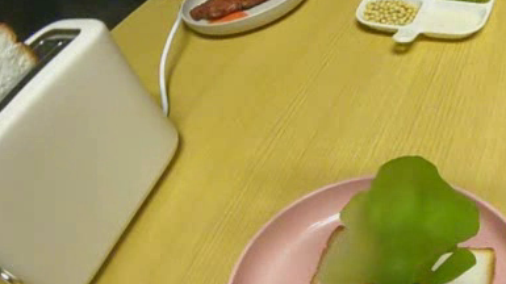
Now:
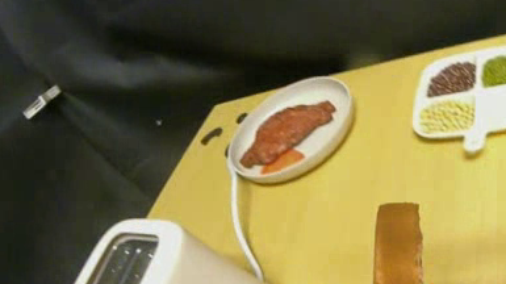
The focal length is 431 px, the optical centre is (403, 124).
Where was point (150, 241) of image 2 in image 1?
[72, 36]
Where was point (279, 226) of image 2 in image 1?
[201, 74]
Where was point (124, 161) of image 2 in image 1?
[87, 2]
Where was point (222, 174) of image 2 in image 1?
[169, 21]
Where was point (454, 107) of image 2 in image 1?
[399, 6]
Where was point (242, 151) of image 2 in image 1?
[195, 4]
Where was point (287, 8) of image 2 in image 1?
out of view
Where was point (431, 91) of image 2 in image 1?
out of view
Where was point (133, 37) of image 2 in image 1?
out of view
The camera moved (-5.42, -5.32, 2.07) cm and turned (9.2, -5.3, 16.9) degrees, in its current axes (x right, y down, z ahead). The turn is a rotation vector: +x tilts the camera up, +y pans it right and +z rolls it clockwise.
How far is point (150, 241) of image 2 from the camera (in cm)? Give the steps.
Match in image 1: (72, 36)
Lens distortion: too large to triangulate
Estimated depth ≈ 27.5 cm
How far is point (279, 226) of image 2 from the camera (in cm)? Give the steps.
Match in image 1: (201, 74)
Lens distortion: too large to triangulate
Estimated depth ≈ 48.0 cm
